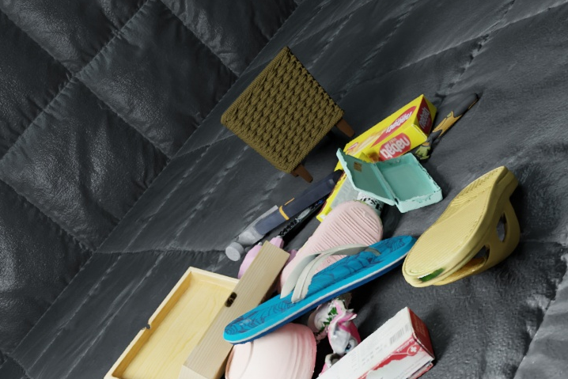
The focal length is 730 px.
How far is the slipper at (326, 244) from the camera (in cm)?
110.0
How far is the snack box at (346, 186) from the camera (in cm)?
122.2
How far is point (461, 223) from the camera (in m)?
0.801
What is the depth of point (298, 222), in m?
1.367
